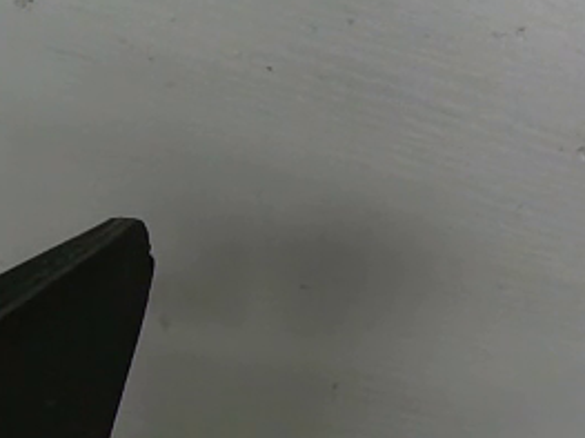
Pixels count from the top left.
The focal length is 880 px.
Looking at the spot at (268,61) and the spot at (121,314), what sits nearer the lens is the spot at (121,314).
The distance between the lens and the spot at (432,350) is 28.4 centimeters.
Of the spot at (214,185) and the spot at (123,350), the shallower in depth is the spot at (123,350).
